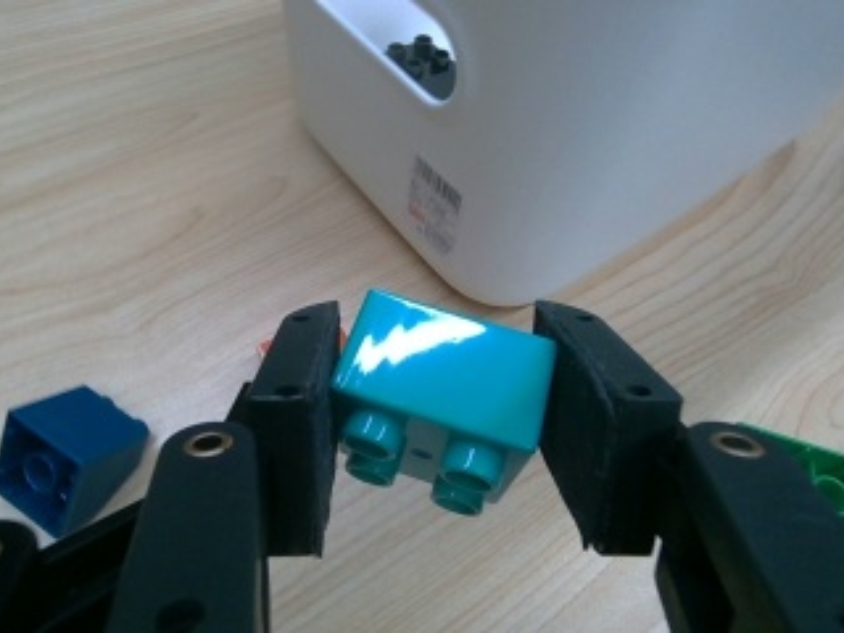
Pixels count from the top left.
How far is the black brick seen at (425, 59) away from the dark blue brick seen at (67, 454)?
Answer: Approximately 0.24 metres.
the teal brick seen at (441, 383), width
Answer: Approximately 0.03 metres.
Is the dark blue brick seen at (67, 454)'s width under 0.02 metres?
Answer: No.
